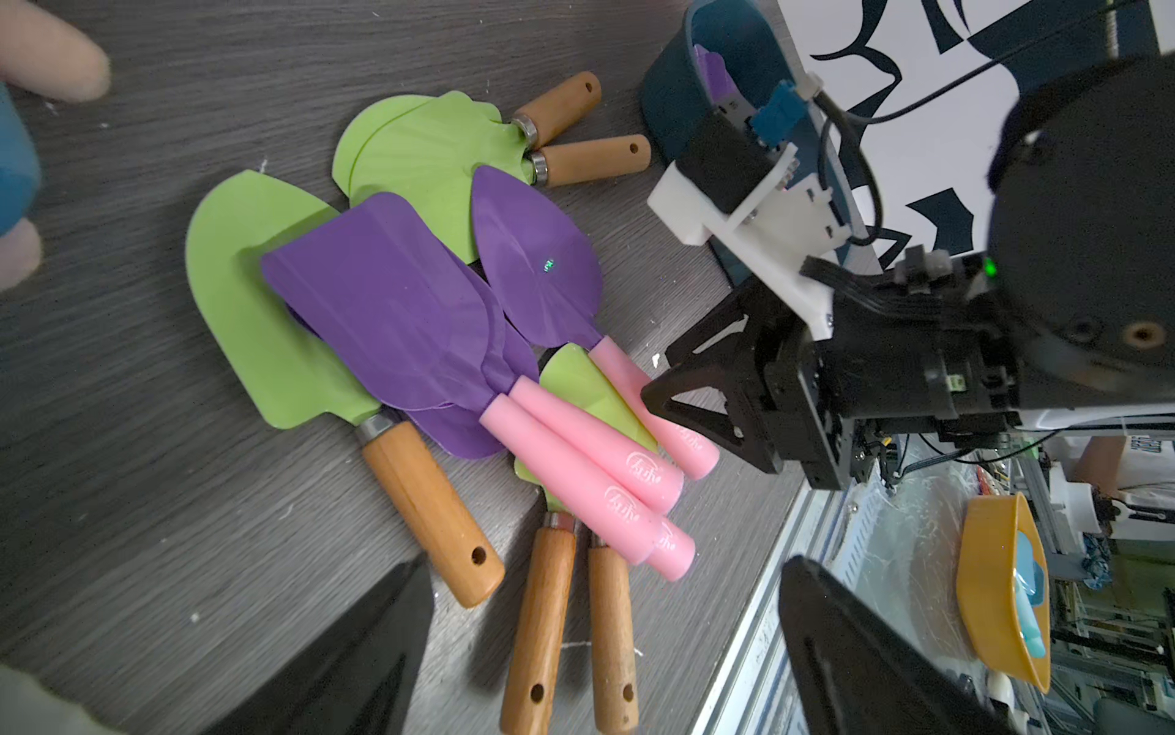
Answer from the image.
camera-to-yellow handle at (x=414, y=481) distance ... 6.7 in
the yellow handle at (x=414, y=481) estimated length ... 3.0 in
